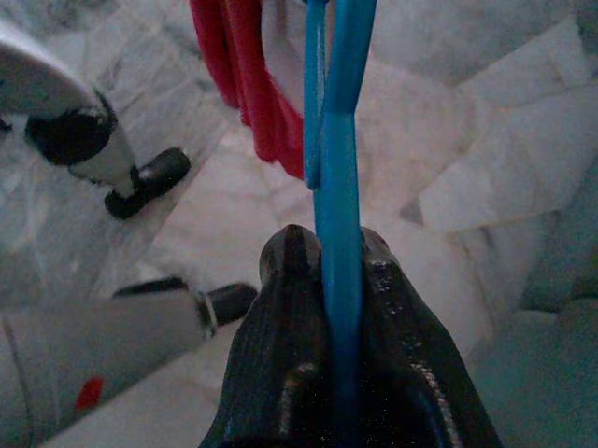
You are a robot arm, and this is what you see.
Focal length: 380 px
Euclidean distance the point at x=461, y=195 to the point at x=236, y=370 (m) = 0.724
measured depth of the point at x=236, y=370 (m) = 0.059
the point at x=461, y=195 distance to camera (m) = 0.707
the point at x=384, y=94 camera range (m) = 0.738
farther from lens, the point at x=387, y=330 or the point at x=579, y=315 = point at x=579, y=315
